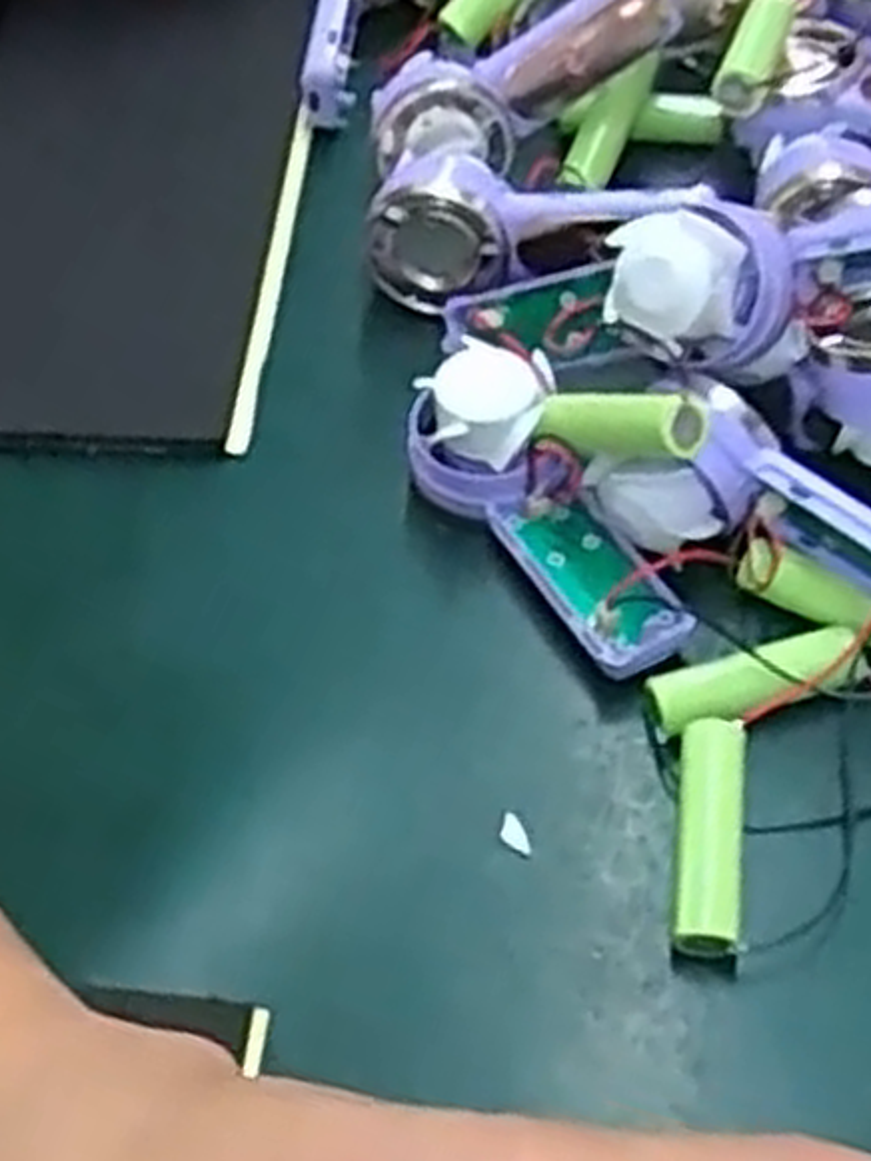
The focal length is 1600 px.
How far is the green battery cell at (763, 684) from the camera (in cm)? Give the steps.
Opposite edges: (649, 701), (852, 641)
Real size ≈ 4.9 cm
Size in pixels = sqrt((852 - 649)^2 + (701 - 641)^2) = 212 px
Depth = focal length * real size / size in pixels = 1600 * 4.9 / 212 = 37.0 cm
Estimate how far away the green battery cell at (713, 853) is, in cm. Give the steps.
Opposite edges: (713, 717), (705, 959)
Real size ≈ 5.2 cm
Size in pixels = sqrt((713 - 705)^2 + (959 - 717)^2) = 242 px
Depth = focal length * real size / size in pixels = 1600 * 5.2 / 242 = 34.4 cm
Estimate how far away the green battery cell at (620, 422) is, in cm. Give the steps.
Opposite edges: (535, 426), (707, 426)
Real size ≈ 4.0 cm
Size in pixels = 707 - 535 = 172 px
Depth = focal length * real size / size in pixels = 1600 * 4.0 / 172 = 37.2 cm
